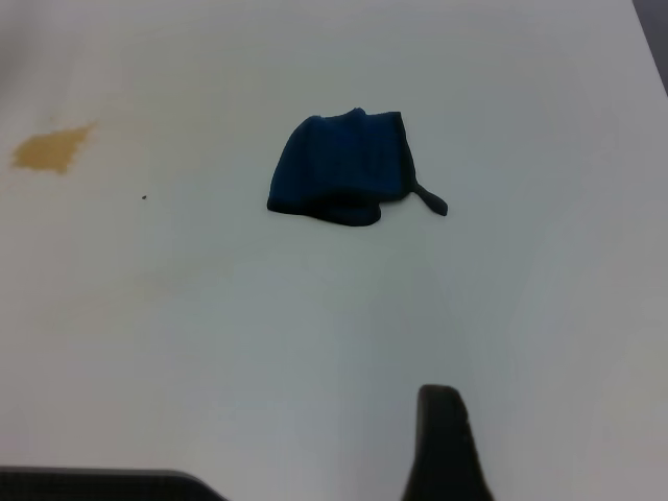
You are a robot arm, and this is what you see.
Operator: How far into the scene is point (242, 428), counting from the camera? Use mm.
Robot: 476 millimetres.
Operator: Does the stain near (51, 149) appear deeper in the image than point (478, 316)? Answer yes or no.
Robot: Yes.
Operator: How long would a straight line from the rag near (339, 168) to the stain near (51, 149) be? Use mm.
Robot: 280 millimetres.
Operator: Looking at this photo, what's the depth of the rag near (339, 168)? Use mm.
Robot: 595 millimetres.
